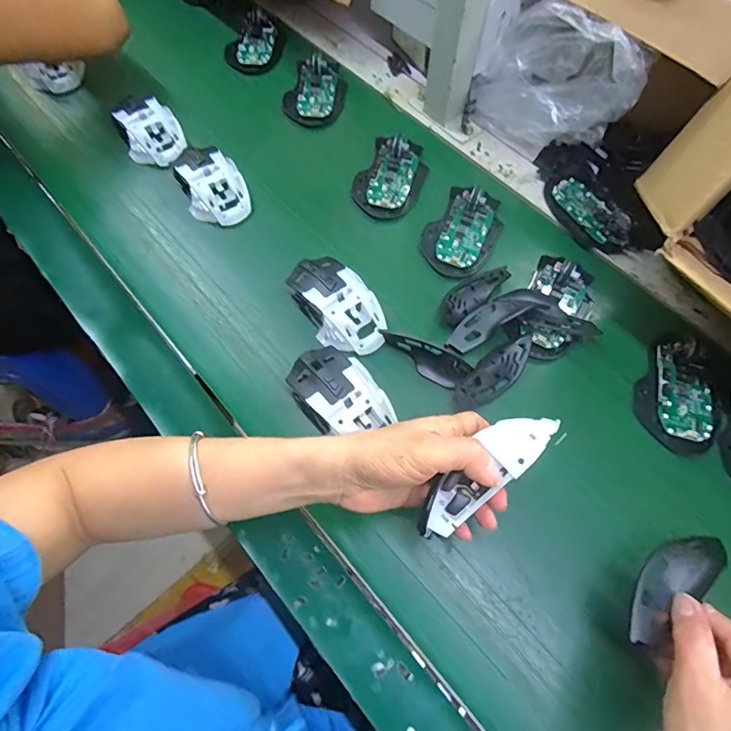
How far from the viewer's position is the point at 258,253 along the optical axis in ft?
1.55

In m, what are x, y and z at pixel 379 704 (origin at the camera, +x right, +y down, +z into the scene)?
(0.010, 0.238, 0.321)

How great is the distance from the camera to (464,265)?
1.558ft

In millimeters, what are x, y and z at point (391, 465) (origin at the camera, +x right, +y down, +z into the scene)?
(15, 60, 275)

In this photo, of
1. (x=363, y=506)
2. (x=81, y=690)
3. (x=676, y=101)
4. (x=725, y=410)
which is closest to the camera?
(x=81, y=690)

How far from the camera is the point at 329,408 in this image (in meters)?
0.38

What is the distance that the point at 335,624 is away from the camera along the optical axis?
341 mm

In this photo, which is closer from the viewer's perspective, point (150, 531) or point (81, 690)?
point (81, 690)

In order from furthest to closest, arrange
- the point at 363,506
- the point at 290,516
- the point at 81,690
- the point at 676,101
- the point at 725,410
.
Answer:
the point at 676,101
the point at 725,410
the point at 290,516
the point at 363,506
the point at 81,690

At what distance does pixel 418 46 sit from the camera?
2.002 feet

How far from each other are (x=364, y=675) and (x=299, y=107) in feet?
1.97

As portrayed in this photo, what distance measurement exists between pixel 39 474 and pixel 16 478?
0.042 feet

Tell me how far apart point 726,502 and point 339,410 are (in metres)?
0.34

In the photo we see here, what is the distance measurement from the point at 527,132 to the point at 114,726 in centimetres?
61.3

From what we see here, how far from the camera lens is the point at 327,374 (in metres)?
0.39

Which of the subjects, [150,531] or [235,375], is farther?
[235,375]

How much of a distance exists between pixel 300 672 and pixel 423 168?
586 mm

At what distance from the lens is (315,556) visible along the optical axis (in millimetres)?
359

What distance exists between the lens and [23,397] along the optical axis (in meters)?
1.03

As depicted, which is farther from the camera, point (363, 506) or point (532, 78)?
point (532, 78)

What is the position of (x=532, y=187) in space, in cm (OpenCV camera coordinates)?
(19.4, -20.7, 52.9)

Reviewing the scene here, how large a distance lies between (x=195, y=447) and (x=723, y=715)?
34.9 centimetres

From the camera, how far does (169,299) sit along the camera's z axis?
1.489 feet
